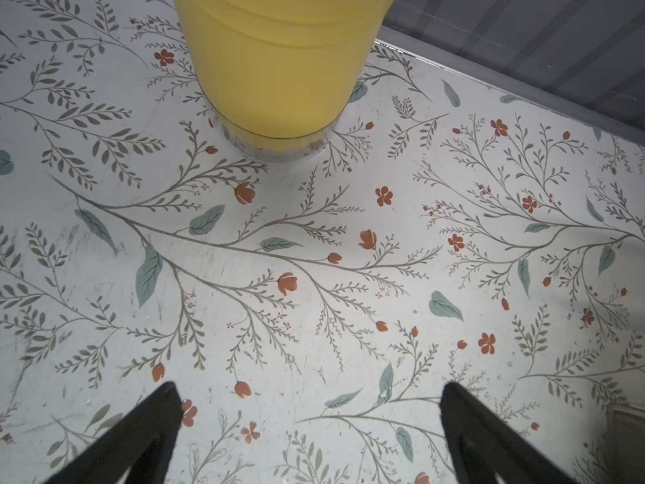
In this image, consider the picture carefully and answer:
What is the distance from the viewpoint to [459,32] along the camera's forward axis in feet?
0.919

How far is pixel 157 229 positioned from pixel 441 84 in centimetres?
28.3

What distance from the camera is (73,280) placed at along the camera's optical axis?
17.4 cm

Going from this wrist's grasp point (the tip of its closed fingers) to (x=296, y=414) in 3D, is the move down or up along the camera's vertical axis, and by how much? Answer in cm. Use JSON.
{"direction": "down", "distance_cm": 6.2}

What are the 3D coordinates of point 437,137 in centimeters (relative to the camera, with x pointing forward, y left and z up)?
(25.9, -10.7, 9.1)

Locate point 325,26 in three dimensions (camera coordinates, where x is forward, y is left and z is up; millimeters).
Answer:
(104, -1, 77)

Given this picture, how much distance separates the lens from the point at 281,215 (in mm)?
213

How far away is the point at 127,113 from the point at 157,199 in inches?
2.74

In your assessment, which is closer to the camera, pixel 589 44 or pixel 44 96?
pixel 44 96

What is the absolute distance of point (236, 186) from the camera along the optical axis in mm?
210

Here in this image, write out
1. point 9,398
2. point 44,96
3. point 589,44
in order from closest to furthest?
point 9,398 → point 44,96 → point 589,44

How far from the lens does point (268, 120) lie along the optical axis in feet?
0.514

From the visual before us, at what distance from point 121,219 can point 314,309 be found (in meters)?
0.153

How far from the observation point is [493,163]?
0.267 m

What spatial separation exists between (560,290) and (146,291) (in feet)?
1.128

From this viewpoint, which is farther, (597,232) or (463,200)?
(597,232)

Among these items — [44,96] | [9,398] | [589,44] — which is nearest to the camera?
[9,398]

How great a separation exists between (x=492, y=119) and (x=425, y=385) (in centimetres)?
24.2

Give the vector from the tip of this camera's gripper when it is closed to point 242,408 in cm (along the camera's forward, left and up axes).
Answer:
(8.7, 5.0, -5.5)

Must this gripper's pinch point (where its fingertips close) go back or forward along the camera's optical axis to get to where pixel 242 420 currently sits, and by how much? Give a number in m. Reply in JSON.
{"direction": "forward", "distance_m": 0.086}

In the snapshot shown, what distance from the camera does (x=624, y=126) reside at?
0.314 meters

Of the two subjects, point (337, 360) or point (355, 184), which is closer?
point (337, 360)

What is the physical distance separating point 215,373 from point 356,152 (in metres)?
0.196

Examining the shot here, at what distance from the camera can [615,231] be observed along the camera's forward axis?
0.925 feet

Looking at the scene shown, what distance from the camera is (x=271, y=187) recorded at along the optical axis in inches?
8.49

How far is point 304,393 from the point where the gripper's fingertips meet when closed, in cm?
11.0

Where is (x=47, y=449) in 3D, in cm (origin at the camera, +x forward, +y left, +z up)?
(15.5, 16.5, -11.7)
